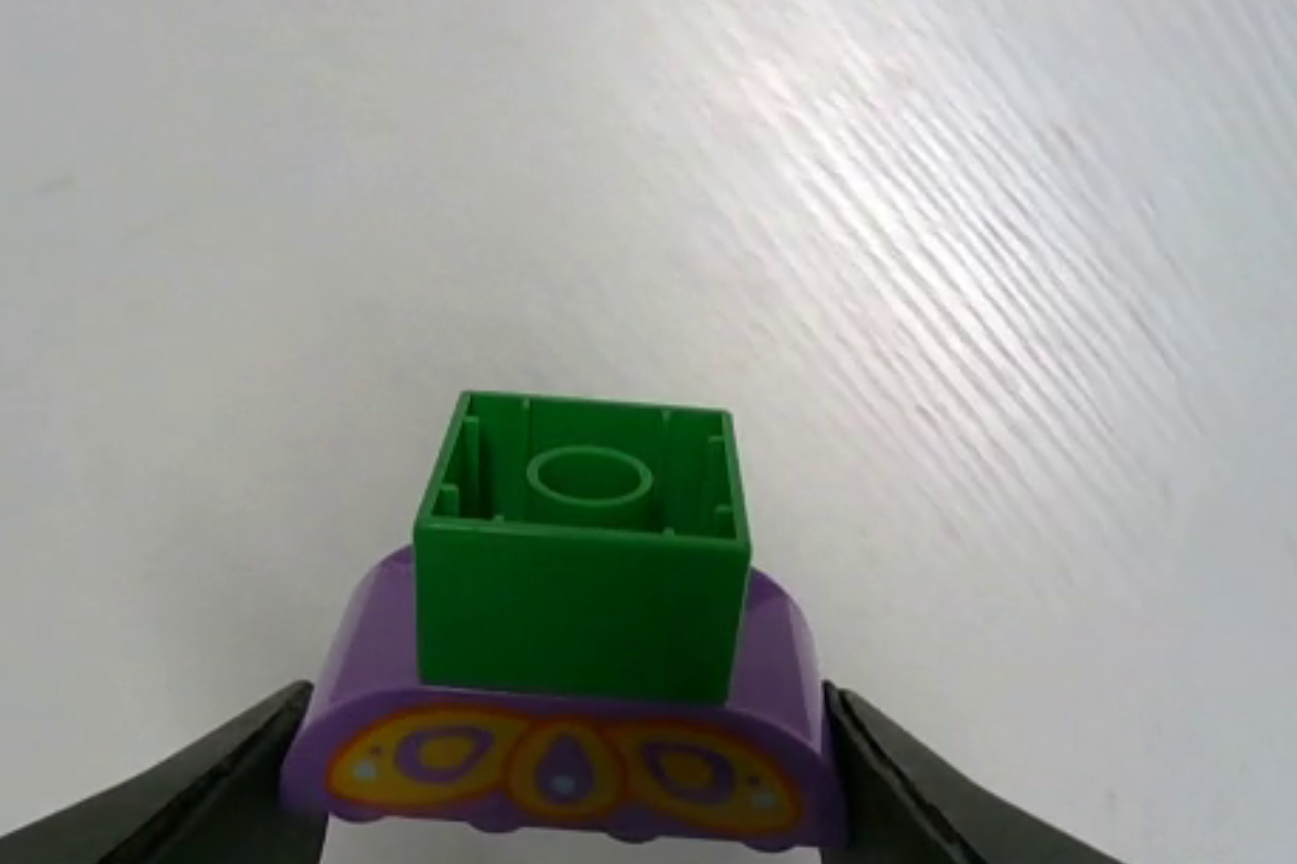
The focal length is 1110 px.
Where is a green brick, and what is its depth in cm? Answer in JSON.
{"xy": [579, 531], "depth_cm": 10.4}
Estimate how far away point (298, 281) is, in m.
0.23
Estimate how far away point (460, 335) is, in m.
0.23
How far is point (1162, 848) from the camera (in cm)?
23.1
